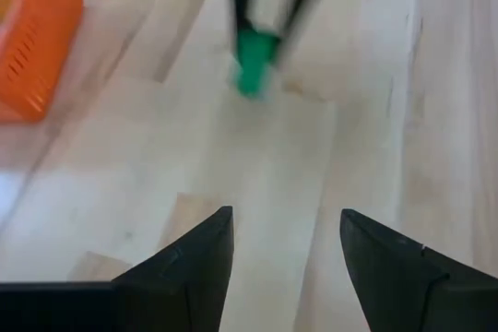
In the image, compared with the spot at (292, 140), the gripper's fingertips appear lower.
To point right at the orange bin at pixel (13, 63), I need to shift 16 centimetres left and 5 centimetres up.
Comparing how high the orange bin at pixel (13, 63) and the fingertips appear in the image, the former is higher.
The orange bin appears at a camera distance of 18 centimetres.
